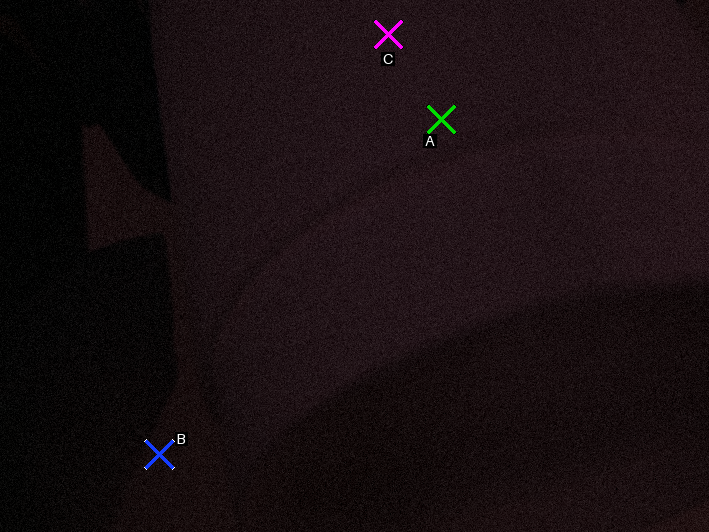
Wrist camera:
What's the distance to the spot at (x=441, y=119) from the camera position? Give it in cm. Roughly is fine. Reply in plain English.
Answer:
6 centimeters or so.
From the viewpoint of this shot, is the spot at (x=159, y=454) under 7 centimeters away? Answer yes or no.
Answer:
No.
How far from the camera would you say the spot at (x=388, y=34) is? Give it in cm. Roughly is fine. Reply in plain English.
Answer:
7 centimeters.
